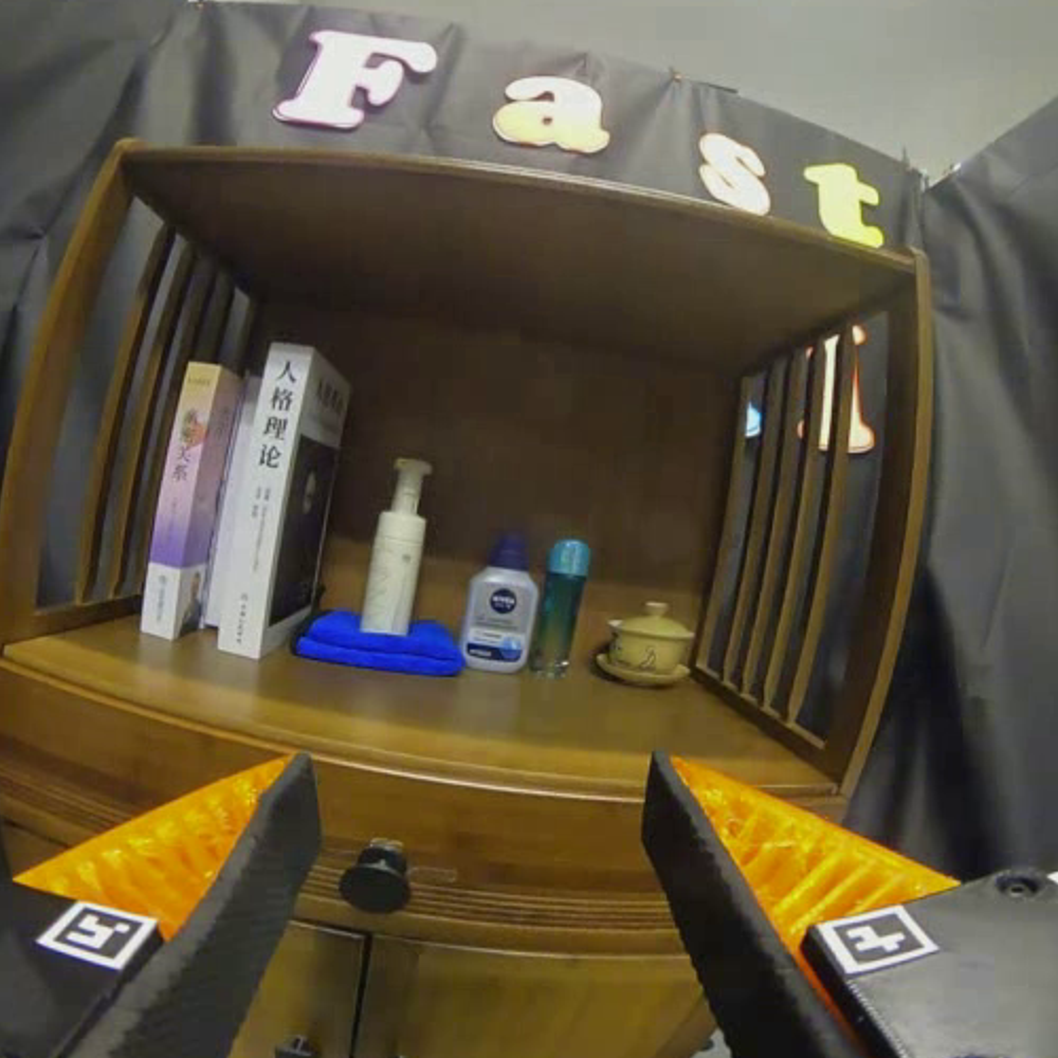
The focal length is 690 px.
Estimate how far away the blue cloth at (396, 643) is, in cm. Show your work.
True size ≈ 12.7 cm
Opposite edges: (302, 633), (458, 651)
Apparent size = √((458 - 302)² + (651 - 633)²) = 157 px
Distance = focal length × true size / apparent size = 690 × 12.7 / 157 = 55.8 cm
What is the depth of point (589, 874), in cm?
32.9
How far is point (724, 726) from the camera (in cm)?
48.2
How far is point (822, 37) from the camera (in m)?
1.307
